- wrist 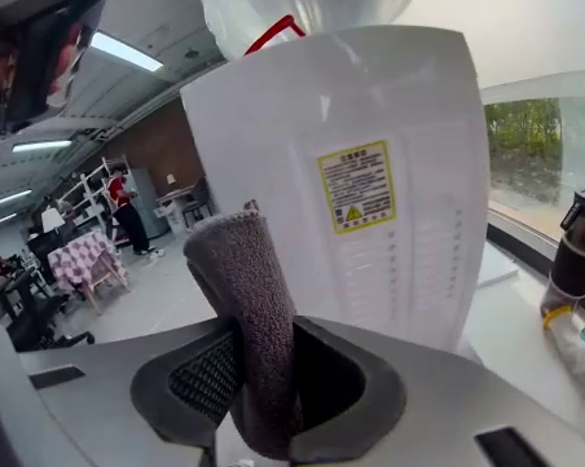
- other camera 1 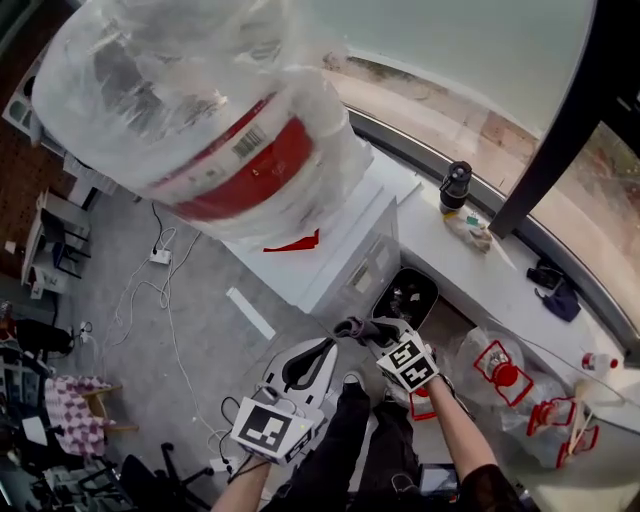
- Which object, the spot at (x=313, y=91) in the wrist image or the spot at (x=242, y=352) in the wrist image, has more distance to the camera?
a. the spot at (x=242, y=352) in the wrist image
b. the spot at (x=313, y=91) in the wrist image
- b
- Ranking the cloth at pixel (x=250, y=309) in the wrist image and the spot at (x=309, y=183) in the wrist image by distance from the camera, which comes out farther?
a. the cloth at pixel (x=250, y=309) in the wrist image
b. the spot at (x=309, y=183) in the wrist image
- b
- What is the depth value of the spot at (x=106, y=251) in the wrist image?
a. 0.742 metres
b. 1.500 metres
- b
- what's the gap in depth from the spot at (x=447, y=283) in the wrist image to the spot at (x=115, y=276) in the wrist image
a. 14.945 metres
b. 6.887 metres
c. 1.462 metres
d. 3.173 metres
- c
